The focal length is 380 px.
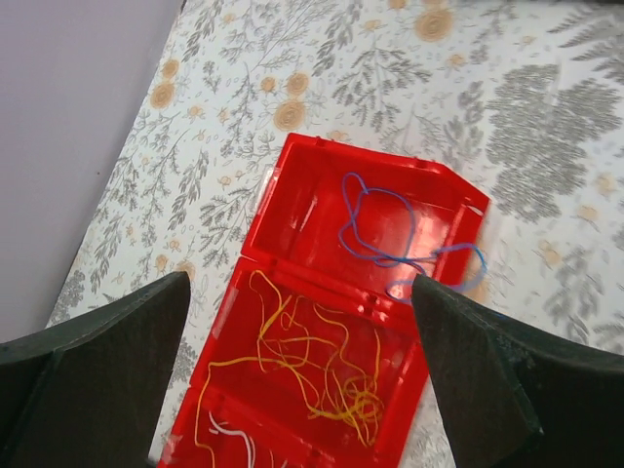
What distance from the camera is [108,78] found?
19.31 inches

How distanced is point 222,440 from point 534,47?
491mm

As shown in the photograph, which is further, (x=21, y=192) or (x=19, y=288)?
(x=19, y=288)

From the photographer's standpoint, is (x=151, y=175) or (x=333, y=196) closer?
(x=333, y=196)

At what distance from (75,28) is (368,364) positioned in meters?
0.491

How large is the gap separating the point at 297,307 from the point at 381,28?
321mm

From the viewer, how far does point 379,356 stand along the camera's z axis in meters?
0.348

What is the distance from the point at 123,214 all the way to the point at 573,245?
19.75 inches

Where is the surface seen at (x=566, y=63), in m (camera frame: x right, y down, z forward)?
(0.244, -0.161, 0.350)

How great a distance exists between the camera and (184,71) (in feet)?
1.699

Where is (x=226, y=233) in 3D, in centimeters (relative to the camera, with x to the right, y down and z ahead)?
(-8.9, -0.5, 44.0)

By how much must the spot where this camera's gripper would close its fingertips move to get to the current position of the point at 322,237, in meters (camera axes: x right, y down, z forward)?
(0.020, -0.018, 0.245)

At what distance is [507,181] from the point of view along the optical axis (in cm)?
34.7

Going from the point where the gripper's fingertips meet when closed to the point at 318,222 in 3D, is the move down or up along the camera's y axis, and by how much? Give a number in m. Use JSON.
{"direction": "up", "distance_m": 0.033}

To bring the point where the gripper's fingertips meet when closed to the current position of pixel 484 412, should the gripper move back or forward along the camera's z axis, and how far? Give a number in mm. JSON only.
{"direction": "back", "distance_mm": 58}

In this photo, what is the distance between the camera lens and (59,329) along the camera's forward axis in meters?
0.087

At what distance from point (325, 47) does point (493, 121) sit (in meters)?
0.210

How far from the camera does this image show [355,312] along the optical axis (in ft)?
0.955

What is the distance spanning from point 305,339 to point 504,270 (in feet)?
0.630

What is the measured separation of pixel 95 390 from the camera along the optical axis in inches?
3.28

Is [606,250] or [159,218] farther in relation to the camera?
[159,218]

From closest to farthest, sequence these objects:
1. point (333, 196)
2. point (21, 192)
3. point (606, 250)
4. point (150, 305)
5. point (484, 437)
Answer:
point (484, 437)
point (150, 305)
point (606, 250)
point (333, 196)
point (21, 192)

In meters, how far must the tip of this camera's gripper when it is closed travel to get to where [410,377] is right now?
0.198

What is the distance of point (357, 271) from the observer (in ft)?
1.227

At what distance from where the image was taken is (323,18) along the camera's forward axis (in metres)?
0.457

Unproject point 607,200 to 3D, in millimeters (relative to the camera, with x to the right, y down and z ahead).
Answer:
(255, -31, 317)

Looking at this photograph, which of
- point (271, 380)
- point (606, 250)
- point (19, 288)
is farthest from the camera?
point (19, 288)
